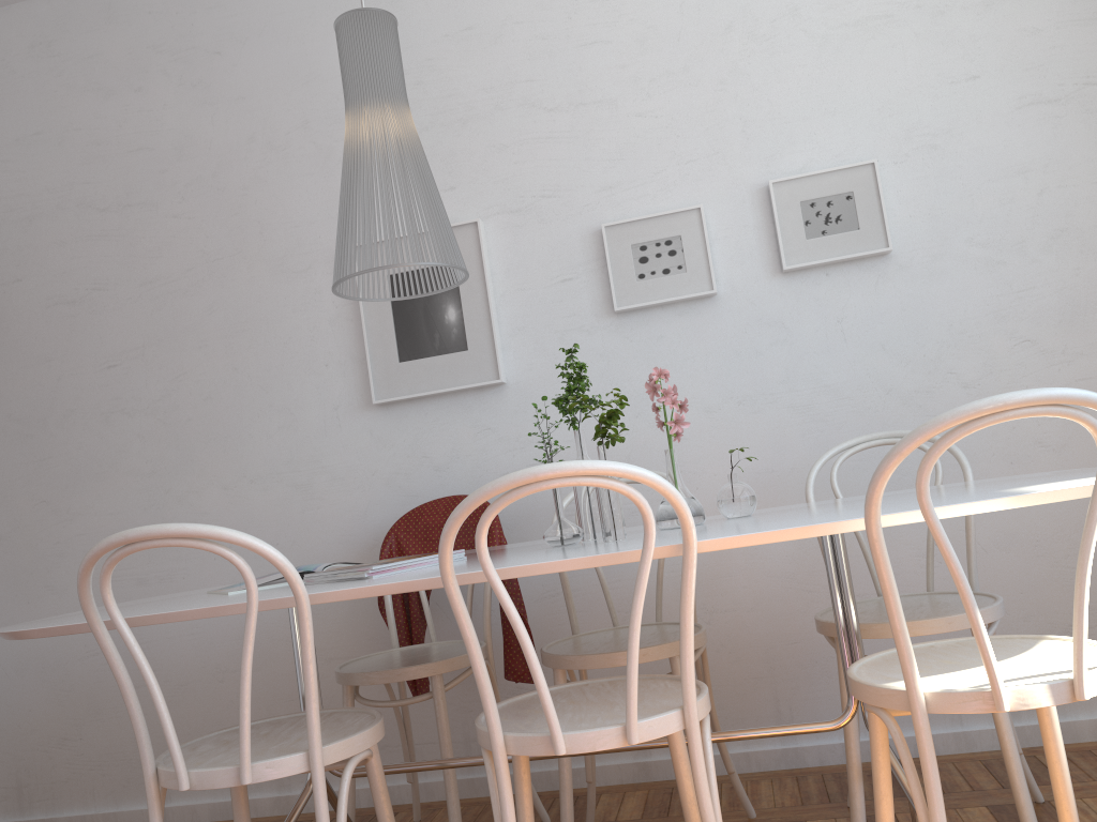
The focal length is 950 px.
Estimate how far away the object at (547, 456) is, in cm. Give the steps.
Edges: (535, 402), (563, 545)
Actual size ≈ 30.0 cm
Apparent size = √((563 − 535)² + (545 − 402)²) = 146 px
Depth = focal length × actual size ÷ apparent size = 950 × 30.0 ÷ 146 = 195.2 cm
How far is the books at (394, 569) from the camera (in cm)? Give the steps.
Edges: (304, 580), (465, 556)
Actual size ≈ 33.2 cm
Apparent size = √((465 − 304)² + (580 − 556)²) = 163 px
Depth = focal length × actual size ÷ apparent size = 950 × 33.2 ÷ 163 = 193.5 cm
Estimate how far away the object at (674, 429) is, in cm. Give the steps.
Edges: (665, 368), (678, 526)
Actual size ≈ 33.7 cm
Apparent size = √((678 − 665)² + (526 − 368)²) = 159 px
Depth = focal length × actual size ÷ apparent size = 950 × 33.7 ÷ 159 = 201.4 cm
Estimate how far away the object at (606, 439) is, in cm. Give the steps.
Edges: (607, 393), (606, 541)
Actual size ≈ 28.6 cm
Apparent size = √((607 − 606)² + (541 − 393)²) = 148 px
Depth = focal length × actual size ÷ apparent size = 950 × 28.6 ÷ 148 = 183.6 cm
